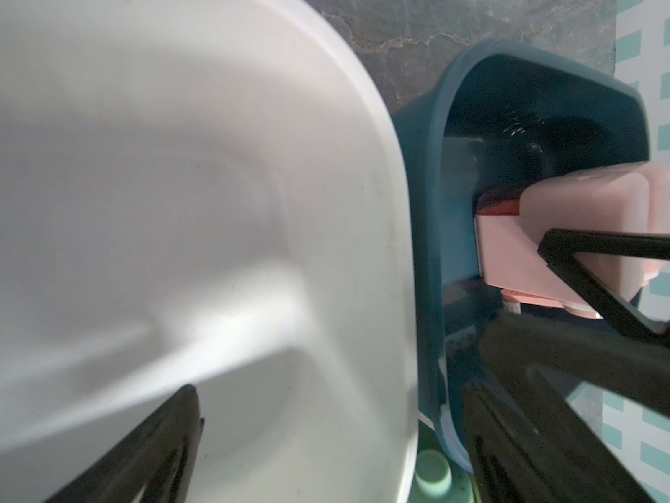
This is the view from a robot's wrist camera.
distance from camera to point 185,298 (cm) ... 11
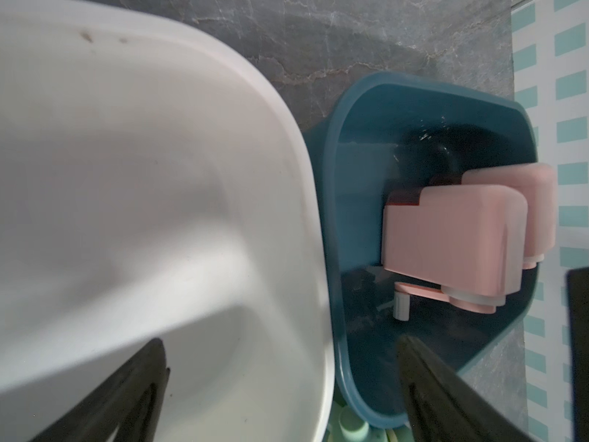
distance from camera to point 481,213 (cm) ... 17
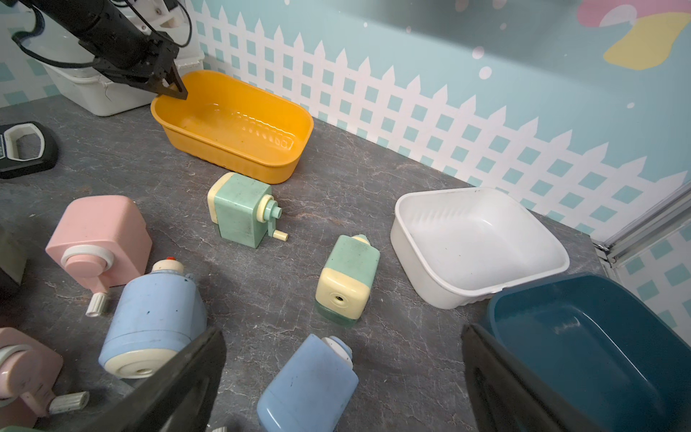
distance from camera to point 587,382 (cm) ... 30
